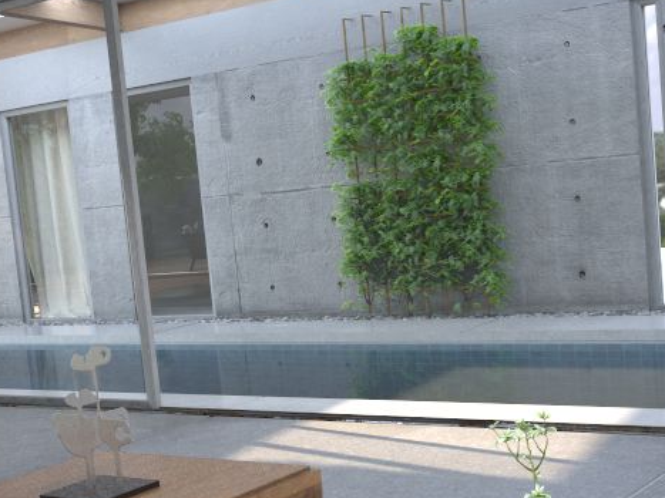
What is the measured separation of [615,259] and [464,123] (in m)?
1.68

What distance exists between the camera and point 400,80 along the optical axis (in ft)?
36.7

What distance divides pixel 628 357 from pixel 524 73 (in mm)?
3083

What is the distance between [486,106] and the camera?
1077 centimetres

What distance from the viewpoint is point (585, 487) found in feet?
17.1

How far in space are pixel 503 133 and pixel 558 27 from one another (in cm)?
97

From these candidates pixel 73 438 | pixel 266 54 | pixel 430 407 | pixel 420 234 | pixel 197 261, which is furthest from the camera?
pixel 197 261

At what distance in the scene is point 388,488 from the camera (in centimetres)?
545

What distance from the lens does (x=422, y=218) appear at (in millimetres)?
11236

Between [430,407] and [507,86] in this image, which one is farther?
[507,86]

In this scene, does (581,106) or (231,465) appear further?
(581,106)

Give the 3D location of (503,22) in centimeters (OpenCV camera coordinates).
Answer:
(141, -189, 1090)

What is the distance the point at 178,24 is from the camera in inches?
506

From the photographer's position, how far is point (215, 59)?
12.6 meters

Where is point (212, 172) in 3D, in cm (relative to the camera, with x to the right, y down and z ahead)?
(-121, -77, 1280)

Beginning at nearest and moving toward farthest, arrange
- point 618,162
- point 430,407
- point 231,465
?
point 231,465
point 430,407
point 618,162

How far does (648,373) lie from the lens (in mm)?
8049

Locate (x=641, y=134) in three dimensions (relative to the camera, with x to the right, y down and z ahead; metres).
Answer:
(2.43, -0.90, 10.37)

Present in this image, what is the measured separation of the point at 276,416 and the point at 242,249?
548cm

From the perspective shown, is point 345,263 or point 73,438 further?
point 345,263

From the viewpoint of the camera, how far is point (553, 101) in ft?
35.2

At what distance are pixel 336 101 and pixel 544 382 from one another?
440 centimetres

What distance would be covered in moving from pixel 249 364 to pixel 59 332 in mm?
2036
